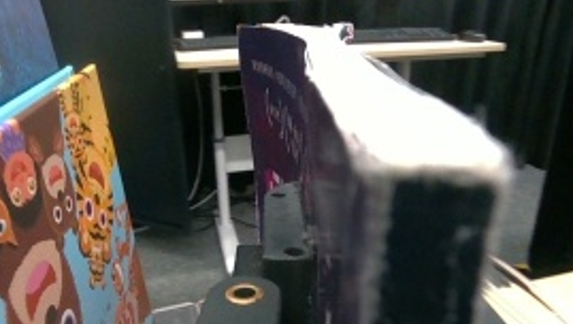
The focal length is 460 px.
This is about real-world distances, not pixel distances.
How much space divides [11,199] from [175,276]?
1.58 metres

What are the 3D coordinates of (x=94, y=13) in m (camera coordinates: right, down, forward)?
(-0.617, -0.473, 1.502)

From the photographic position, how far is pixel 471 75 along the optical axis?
7.331 ft

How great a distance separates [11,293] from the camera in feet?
0.36

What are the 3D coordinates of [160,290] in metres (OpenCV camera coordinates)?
(-0.426, 0.437, 1.526)

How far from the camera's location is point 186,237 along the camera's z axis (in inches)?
72.57

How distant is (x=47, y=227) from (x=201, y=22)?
5.325 feet

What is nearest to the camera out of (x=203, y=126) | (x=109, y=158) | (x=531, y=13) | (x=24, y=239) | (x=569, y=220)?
(x=24, y=239)

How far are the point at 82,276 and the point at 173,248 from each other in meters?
1.69

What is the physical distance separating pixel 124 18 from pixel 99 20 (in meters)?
0.12

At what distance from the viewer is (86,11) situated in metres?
1.52

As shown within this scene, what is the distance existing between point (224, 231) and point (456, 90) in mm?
1290

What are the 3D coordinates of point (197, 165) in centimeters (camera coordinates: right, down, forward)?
(-36.0, 1.5, 185.3)

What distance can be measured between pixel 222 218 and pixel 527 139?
5.468ft

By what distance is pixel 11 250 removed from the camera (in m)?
0.11

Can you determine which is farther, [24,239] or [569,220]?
[569,220]

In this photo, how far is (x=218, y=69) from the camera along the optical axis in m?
1.32

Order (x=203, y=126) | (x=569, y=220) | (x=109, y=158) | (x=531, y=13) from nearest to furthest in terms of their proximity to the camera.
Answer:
(x=109, y=158) → (x=569, y=220) → (x=203, y=126) → (x=531, y=13)

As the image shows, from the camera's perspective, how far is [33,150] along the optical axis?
0.428ft

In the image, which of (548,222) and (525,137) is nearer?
(548,222)

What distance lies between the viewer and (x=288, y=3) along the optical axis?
5.753 ft

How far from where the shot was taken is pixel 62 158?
0.15 m

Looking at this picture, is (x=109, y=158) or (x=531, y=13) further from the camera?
(x=531, y=13)
